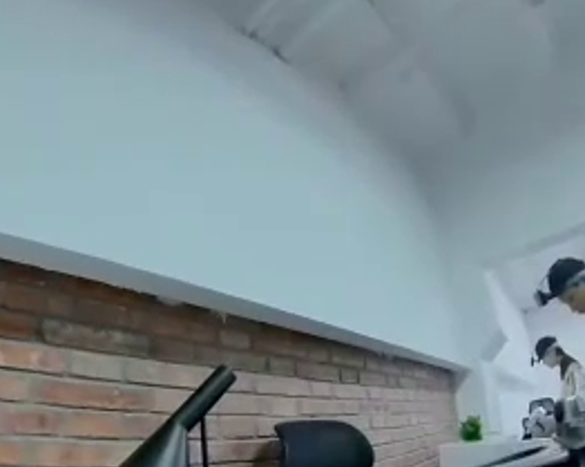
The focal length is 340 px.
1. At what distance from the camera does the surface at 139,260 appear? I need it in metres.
0.572
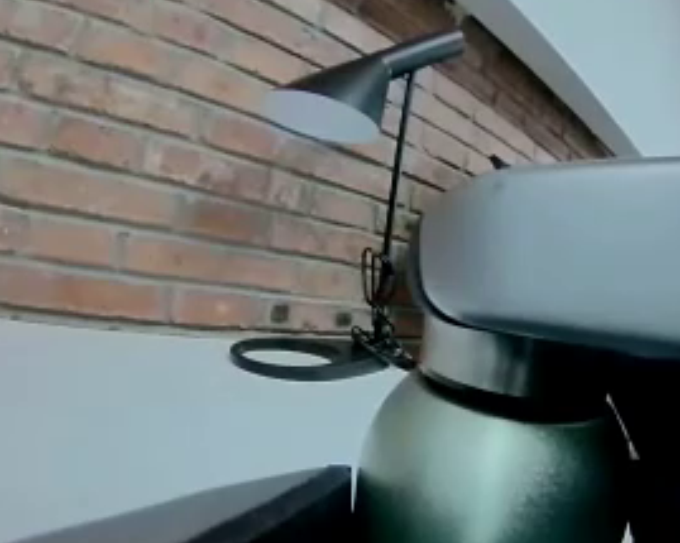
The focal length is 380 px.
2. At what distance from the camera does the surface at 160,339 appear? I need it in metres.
0.489
